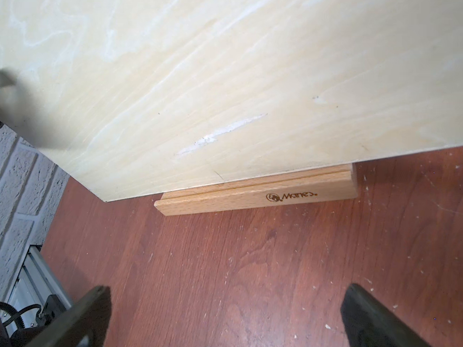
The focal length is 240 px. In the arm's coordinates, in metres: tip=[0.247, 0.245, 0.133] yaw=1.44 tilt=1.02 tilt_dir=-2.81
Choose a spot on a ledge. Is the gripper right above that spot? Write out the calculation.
Ledge: pixel (259, 194)
Where the gripper would land: (320, 288)
Offset right in the picture ~ -0.035 m
Offset up in the picture ~ 0.069 m
Picture right, in the arm's axes = (cos(yaw), sin(yaw)) = (cos(1.44), sin(1.44)) = (0.130, 0.991)
Picture up, in the arm's axes = (-sin(yaw), cos(yaw)) = (-0.991, 0.130)
Move = offset right * picture right + offset up * picture up = -0.035 * (0.130, 0.991) + 0.069 * (-0.991, 0.130) = (-0.073, -0.026) m
Goal = tip + move = (0.247, 0.245) + (-0.073, -0.026) = (0.174, 0.219) m
Length of the move = sqrt((-0.073)**2 + (-0.026)**2) = 0.077 m
Lined up (within 0.02 m)? 0.077 >= 0.02, so no
